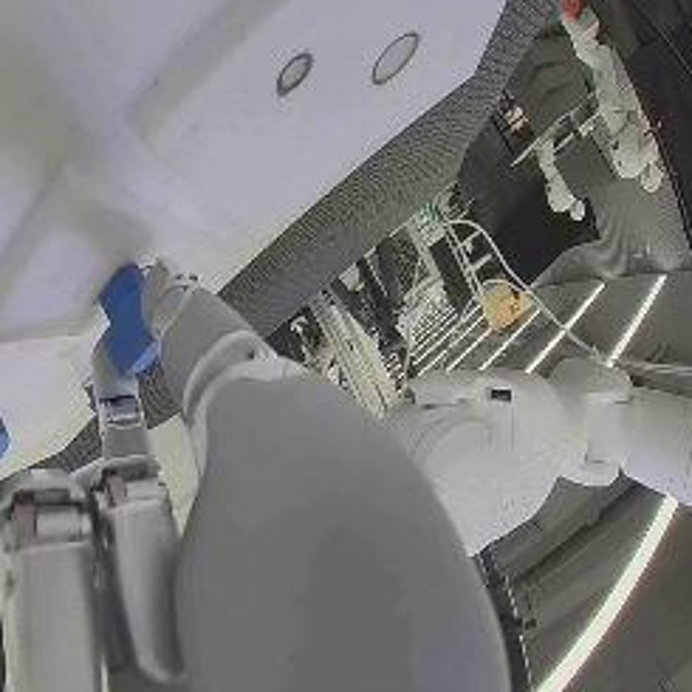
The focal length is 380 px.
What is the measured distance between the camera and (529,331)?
4645mm

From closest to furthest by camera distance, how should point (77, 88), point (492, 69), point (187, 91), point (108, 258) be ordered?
1. point (77, 88)
2. point (187, 91)
3. point (108, 258)
4. point (492, 69)

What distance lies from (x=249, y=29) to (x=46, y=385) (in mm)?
159

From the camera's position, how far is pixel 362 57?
12.2 centimetres

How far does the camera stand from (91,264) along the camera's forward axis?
10.3cm

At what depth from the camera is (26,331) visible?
3.89 inches

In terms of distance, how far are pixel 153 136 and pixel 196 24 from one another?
2.6 centimetres

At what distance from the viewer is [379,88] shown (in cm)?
15.2

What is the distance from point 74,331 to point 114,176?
72 mm

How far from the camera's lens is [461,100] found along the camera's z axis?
28.9 cm

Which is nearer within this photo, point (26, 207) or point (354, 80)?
point (26, 207)

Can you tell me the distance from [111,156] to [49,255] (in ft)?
0.098

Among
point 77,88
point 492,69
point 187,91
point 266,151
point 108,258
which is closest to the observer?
point 77,88

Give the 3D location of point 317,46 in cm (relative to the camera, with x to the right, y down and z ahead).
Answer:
(-0.3, -6.8, 10.1)

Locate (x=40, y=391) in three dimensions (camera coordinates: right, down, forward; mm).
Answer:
(-146, 13, 145)

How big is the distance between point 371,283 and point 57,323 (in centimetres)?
72.8

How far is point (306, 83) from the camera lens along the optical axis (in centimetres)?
11.2

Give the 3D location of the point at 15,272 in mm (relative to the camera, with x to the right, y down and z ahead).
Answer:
(-85, -20, 76)

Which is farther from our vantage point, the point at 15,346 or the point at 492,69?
the point at 492,69

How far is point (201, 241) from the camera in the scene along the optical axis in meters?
0.154

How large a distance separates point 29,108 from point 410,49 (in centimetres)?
13.3

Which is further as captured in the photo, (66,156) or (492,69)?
(492,69)

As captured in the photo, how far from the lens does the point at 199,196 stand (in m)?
0.123
